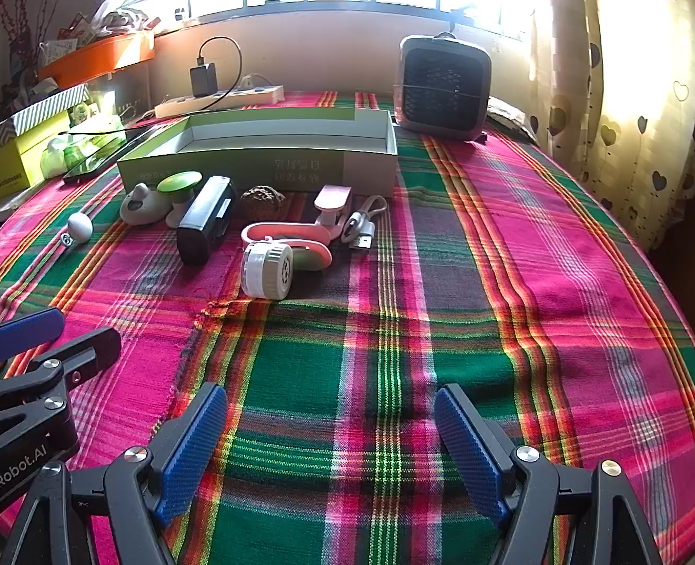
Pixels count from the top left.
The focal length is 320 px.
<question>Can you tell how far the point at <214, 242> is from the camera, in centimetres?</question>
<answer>17.7 centimetres.</answer>
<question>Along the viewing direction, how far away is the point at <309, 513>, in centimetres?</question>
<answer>8.6 centimetres.</answer>
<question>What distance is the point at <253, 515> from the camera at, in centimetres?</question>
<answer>8.3 centimetres.</answer>
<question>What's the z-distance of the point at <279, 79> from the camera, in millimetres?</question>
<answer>603 millimetres.</answer>
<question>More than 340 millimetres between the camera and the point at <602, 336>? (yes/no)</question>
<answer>No.</answer>
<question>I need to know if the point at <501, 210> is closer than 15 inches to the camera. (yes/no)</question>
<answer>Yes.</answer>
